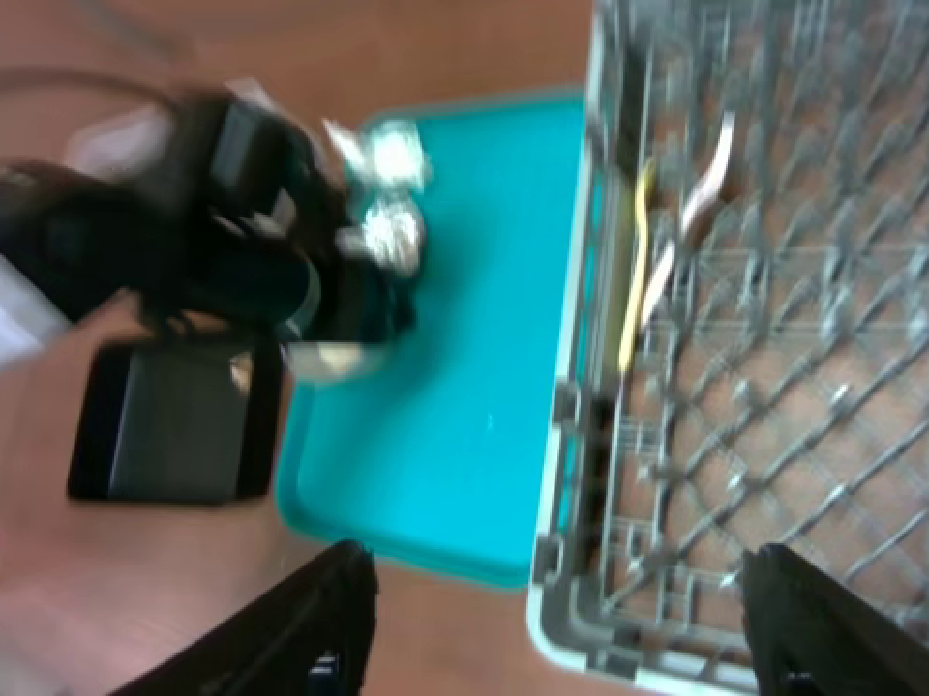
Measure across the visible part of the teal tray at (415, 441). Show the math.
Real size ≈ 41.8 cm
Edges: (398, 558), (454, 111)
Size in the image = √((454 − 398)² + (558 − 111)²) = 450 px
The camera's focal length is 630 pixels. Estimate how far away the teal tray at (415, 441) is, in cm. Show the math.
Depth = focal length × real size / size in the image = 630 × 41.8 / 450 = 58.5 cm
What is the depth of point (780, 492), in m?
0.416
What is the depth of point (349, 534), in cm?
55.7
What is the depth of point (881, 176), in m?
0.433
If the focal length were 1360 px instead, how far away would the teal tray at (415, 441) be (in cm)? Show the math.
Depth = focal length × real size / size in the image = 1360 × 41.8 / 450 = 126.3 cm
